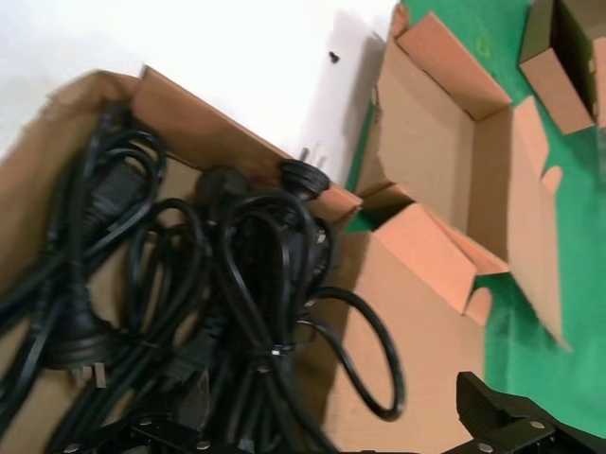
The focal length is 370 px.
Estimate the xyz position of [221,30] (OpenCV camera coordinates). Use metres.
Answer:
(-0.074, -0.176, 0.326)

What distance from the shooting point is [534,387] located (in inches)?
17.94

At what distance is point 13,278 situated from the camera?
0.641 feet

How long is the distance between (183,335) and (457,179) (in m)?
0.381

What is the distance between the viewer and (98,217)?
0.206m

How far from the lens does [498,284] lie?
454mm

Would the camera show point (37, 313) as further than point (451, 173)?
No

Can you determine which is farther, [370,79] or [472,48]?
[472,48]

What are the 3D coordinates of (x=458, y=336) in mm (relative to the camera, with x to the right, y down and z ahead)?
(162, 113, 389)

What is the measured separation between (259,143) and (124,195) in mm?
89

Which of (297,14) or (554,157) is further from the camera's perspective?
(554,157)

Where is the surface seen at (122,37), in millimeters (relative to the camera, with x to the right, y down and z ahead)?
(-136, -143, 274)

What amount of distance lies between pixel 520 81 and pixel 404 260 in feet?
1.737

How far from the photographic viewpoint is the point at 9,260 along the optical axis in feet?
0.636

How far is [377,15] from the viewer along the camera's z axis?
1.525 ft

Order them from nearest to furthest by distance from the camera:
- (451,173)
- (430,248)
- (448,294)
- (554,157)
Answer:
1. (430,248)
2. (448,294)
3. (451,173)
4. (554,157)

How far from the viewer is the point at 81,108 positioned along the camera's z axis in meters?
0.213

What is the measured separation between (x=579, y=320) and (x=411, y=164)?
40.0 cm

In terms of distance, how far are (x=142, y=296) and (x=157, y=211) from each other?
53 millimetres

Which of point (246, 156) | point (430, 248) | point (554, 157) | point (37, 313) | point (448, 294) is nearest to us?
point (37, 313)

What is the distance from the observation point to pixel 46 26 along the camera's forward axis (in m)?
0.246

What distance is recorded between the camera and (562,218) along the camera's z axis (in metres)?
0.626
